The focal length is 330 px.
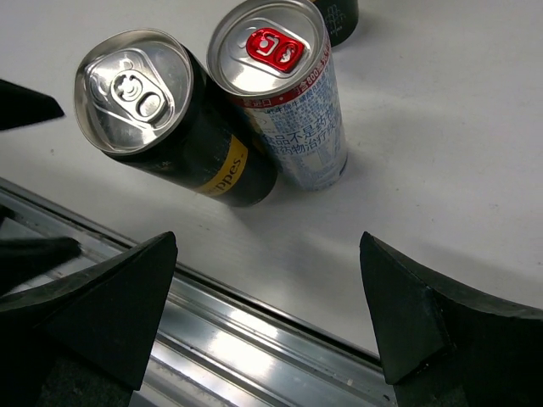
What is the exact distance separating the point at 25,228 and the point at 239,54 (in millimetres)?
304

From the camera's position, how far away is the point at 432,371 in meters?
0.08

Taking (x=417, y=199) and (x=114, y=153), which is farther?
(x=417, y=199)

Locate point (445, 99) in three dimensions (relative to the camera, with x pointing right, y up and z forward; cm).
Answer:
(12.3, 7.5, 24.4)

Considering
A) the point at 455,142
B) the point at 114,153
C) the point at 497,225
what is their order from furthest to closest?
the point at 455,142 → the point at 497,225 → the point at 114,153

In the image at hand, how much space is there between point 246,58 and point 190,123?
0.04 metres

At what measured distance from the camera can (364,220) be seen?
0.24 m

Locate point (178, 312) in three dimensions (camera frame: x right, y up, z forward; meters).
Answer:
(-0.077, -0.085, 0.256)

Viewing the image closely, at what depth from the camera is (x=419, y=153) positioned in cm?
23.9

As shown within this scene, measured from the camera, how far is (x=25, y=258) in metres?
0.13

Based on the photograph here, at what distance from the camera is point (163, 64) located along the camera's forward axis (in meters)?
0.13

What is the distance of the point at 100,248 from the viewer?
11.38 inches

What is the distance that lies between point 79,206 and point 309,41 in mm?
274

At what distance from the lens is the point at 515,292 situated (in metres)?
0.20

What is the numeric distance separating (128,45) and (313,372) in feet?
0.70

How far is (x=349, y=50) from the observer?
0.906 ft

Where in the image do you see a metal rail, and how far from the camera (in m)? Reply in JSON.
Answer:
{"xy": [255, 340], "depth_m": 0.236}

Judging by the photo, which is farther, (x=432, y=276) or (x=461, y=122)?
(x=461, y=122)
